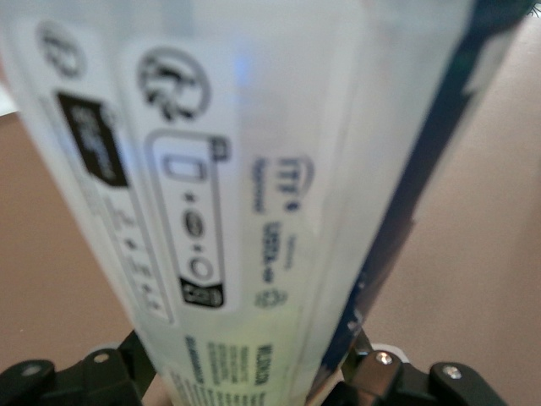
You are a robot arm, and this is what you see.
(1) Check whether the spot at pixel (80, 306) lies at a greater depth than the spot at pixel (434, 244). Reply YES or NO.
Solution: NO
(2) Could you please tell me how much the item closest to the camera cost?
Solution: I'm sorry, but its price can't be told from this photo.
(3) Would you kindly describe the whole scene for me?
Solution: A translucent, pale container with printed logos and a dark blue section fills much of the view, and it looks blurry up close. Black gripper parts with metal screws are visible at the bottom on both sides. The background is a plain brownish surface.
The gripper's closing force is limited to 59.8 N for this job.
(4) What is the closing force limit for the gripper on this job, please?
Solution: The closing force limit is 59.8 N.
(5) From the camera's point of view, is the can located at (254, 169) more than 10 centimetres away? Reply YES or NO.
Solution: NO
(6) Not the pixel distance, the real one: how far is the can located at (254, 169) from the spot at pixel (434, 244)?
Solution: 25.1 centimetres
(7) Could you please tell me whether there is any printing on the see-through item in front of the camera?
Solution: Yes, there are printed symbols and text on it.
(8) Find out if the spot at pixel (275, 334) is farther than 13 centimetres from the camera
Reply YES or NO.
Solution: NO
